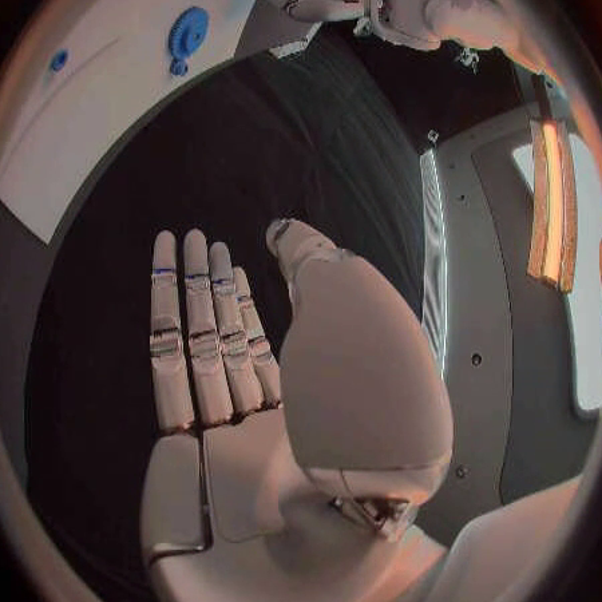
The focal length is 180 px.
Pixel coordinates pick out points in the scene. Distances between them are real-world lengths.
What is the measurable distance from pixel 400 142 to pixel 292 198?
1.689m

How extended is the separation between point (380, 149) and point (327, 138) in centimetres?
64.2

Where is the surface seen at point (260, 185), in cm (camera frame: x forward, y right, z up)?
(61.4, -15.1, 34.8)

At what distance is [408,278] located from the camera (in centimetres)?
118.1

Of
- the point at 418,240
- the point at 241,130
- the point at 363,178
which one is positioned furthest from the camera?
the point at 418,240

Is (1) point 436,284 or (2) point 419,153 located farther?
(2) point 419,153

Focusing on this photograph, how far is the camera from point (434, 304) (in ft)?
4.174

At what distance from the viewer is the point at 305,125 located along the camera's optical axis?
0.758 meters

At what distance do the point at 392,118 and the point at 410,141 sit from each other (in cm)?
40.3

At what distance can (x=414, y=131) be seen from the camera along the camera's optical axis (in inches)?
68.19

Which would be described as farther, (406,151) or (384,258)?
(406,151)

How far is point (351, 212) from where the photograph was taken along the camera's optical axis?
0.882m

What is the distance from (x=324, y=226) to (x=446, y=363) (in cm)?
121.8

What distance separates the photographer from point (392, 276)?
1055mm

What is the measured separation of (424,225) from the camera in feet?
4.984

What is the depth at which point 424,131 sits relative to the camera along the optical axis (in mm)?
1647

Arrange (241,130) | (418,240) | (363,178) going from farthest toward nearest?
(418,240) > (363,178) > (241,130)

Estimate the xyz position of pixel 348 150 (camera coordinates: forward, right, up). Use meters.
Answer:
(0.924, 0.289, 0.724)

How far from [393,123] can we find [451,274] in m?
1.423

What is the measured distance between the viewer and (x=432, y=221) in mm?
1487

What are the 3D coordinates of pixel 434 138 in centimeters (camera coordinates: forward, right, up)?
(160.3, 173.9, 168.6)

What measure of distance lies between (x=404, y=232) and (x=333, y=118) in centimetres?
82.2

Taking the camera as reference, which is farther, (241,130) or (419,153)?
(419,153)
